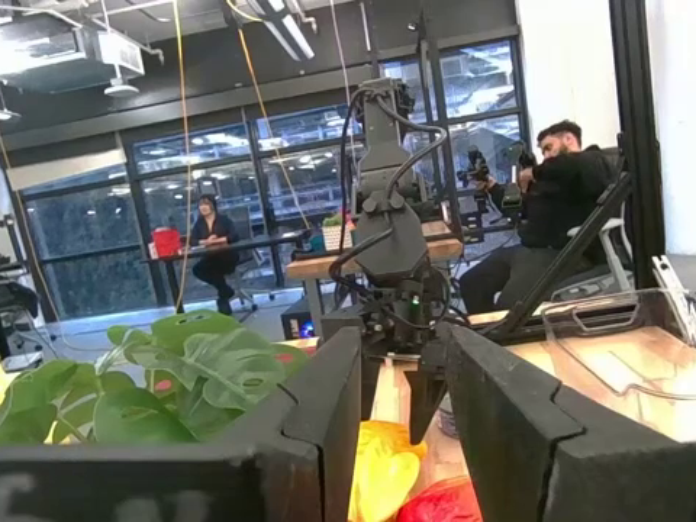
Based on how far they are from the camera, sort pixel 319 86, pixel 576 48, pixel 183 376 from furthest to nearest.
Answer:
pixel 319 86, pixel 576 48, pixel 183 376

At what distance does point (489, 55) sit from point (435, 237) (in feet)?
8.712

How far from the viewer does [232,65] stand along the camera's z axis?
169.13 inches

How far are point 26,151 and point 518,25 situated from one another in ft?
15.420

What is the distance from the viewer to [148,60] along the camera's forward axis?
14.471ft

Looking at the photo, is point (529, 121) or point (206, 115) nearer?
point (529, 121)

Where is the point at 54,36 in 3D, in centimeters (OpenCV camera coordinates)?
(-229.8, -175.5, 374.8)

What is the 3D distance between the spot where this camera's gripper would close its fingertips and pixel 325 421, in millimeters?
49

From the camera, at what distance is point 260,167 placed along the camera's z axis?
4.405 m

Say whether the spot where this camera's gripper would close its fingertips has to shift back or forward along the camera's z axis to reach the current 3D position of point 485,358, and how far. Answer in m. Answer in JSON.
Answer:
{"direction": "back", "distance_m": 0.024}

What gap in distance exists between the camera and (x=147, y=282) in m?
4.672

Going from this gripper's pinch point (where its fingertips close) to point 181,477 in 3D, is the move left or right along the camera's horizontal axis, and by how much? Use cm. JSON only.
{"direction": "left", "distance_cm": 2.7}

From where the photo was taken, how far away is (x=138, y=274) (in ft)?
15.356

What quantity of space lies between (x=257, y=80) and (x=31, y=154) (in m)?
2.389

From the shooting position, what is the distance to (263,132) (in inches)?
171.92

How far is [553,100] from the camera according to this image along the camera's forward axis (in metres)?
3.762

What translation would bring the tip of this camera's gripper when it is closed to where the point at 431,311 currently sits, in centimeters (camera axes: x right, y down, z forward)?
(7.1, 3.1, 36.8)

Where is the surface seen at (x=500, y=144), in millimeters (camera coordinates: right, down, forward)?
(1302, -993, 3952)

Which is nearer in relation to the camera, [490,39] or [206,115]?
[490,39]

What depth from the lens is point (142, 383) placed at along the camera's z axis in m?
0.221

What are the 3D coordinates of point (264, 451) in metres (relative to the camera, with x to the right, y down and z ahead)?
(-0.006, 0.015, 0.036)

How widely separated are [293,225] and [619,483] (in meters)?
4.410

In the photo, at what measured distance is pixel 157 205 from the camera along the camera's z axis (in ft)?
15.017

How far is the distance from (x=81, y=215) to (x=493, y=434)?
17.465ft

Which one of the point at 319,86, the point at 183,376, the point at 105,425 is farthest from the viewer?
the point at 319,86

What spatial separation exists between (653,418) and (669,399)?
0.085ft

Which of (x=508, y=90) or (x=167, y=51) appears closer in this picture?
(x=508, y=90)
